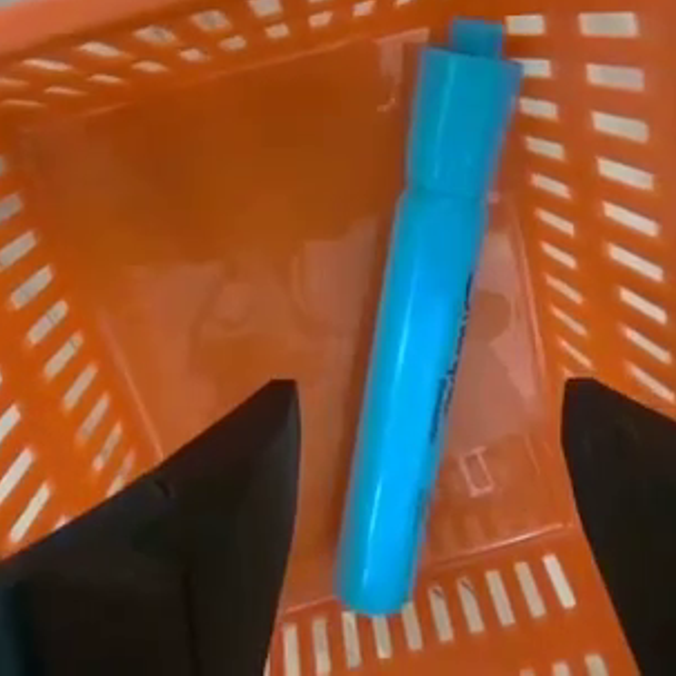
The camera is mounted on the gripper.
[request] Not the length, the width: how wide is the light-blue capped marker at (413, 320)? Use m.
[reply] 0.016 meters
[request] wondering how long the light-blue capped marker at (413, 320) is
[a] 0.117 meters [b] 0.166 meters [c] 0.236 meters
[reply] [a] 0.117 meters
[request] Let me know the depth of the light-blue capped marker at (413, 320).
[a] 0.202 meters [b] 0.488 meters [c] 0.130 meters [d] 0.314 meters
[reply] [c] 0.130 meters
